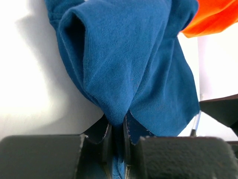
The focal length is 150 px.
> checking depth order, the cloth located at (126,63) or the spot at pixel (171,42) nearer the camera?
The cloth located at (126,63).
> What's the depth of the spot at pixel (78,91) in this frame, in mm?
119 mm.
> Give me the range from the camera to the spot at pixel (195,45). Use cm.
47.5 cm.
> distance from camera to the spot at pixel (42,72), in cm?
9.6 cm.
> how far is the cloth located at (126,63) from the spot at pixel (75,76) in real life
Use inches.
1.5 in.
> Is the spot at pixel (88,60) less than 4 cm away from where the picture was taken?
No.
